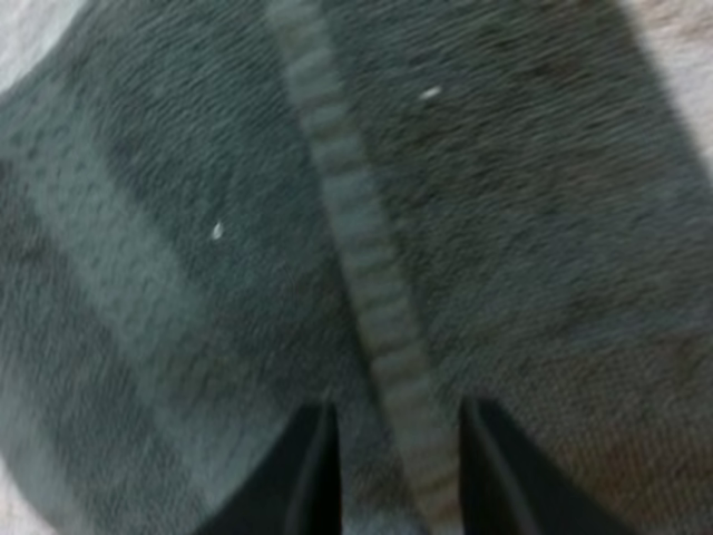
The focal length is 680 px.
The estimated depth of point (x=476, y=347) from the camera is 0.172 meters.
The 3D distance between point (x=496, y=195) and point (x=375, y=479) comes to 0.080 meters.
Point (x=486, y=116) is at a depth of 0.166 meters.
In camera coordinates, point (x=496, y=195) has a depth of 0.167 meters.
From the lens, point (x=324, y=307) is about 0.176 meters away.
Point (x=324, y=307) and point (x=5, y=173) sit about 0.093 meters from each other.
